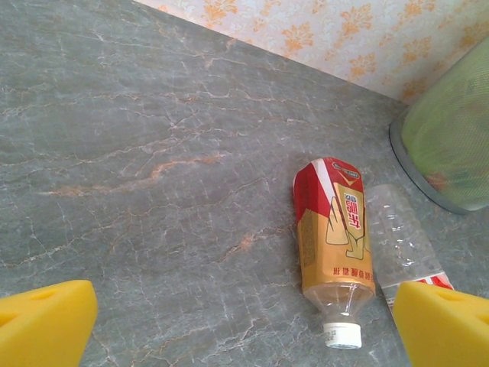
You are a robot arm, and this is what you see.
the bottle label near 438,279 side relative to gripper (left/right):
Right
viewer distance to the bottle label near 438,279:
30.1 centimetres
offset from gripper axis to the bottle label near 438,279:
Right: 19.7 centimetres; down: 14.6 centimetres
